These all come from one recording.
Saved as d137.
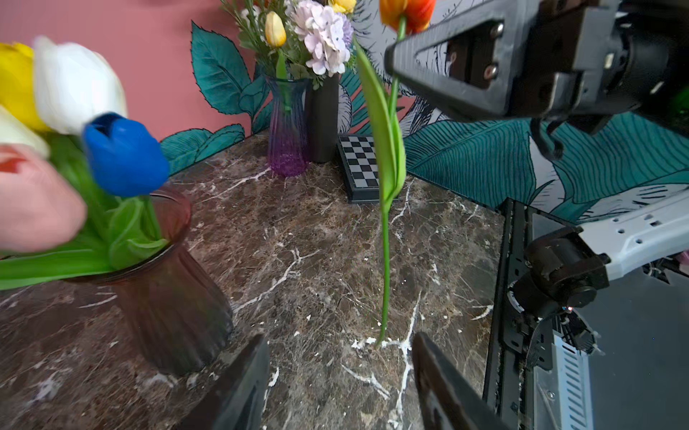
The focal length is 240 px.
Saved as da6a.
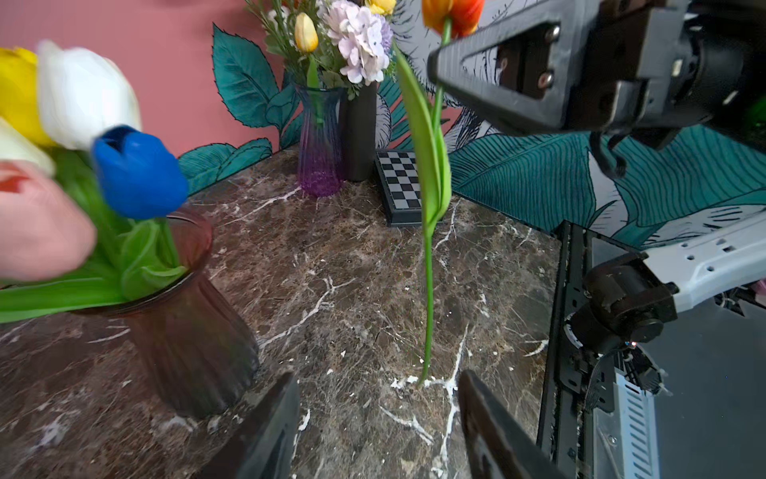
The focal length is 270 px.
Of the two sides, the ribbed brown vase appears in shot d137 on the left.
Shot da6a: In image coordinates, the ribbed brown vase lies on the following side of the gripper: left.
